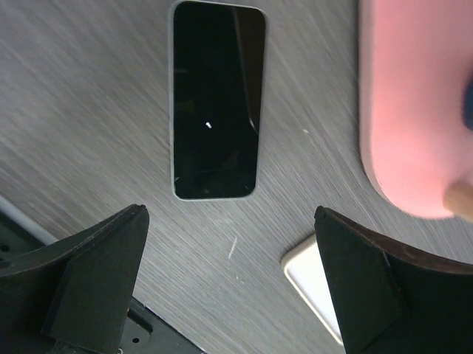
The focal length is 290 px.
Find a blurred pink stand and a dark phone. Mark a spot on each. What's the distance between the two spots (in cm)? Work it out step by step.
Blurred pink stand: pixel (414, 110), depth ≈ 23.1 cm
Dark phone: pixel (216, 99), depth ≈ 22.0 cm
Difference across the image ≈ 15.8 cm
Depth difference = 23.1 - 22.0 = 1.1 cm
Distance = √(difference across the image² + depth difference²) = √(15.8² + 1.1²) = 15.8 cm
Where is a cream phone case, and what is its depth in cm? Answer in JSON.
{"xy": [310, 284], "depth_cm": 30.1}
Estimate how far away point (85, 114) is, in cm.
21.1
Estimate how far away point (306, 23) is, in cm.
22.1
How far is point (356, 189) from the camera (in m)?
0.278
